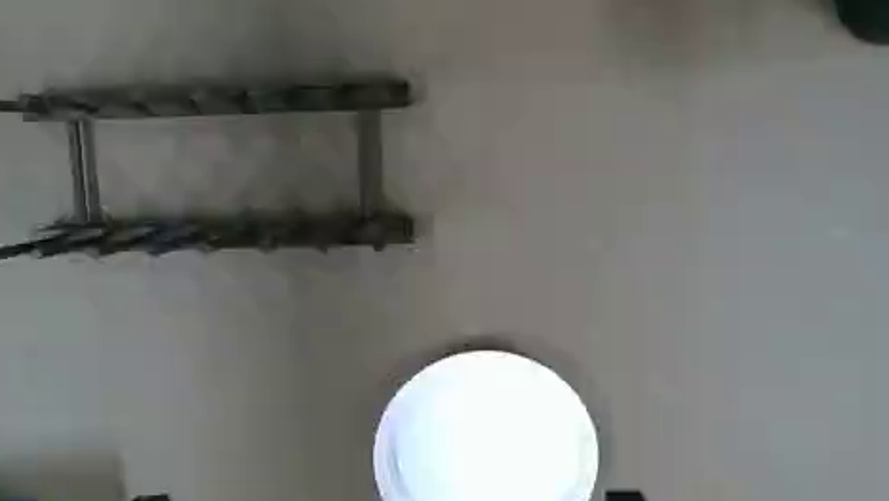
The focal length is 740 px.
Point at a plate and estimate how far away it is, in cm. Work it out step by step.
Location: (486, 454)
Opposite edges: (374, 458), (598, 458)
Size in pixels = 598 − 374 = 224 px
True size ≈ 18.8 cm
Distance from the camera = focal length × true size / size in pixels = 740 × 18.8 / 224 = 62.1 cm
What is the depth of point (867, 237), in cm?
59.0
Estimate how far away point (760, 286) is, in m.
0.598
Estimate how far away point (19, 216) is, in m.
0.610
